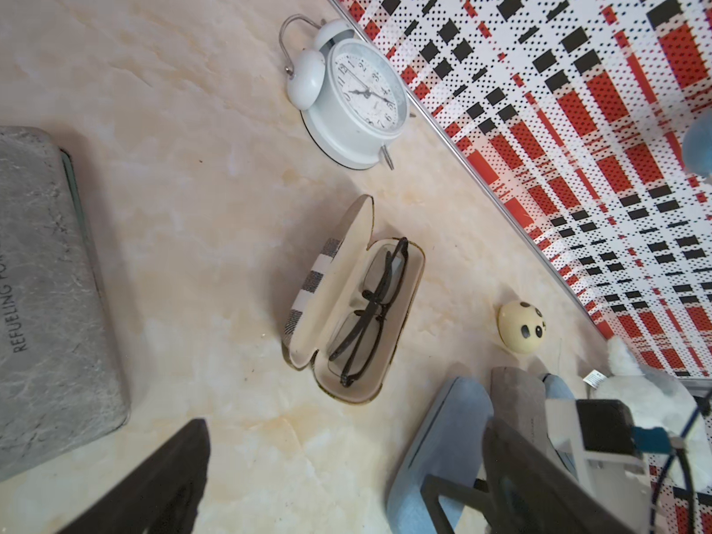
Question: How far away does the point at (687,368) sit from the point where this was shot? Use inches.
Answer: Somewhere near 26.8 in.

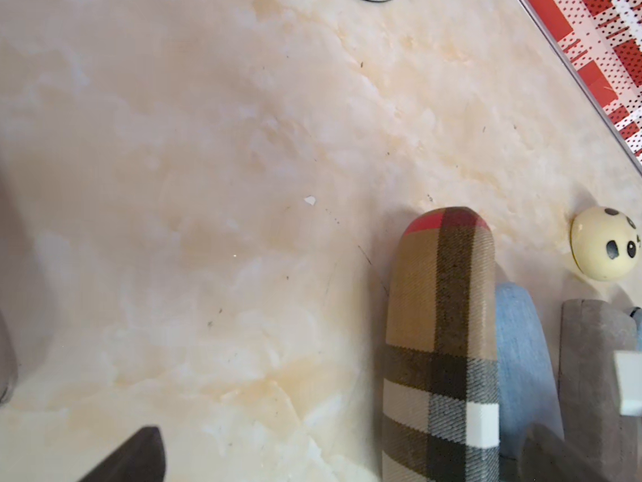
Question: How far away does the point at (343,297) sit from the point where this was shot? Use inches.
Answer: Somewhere near 8.8 in.

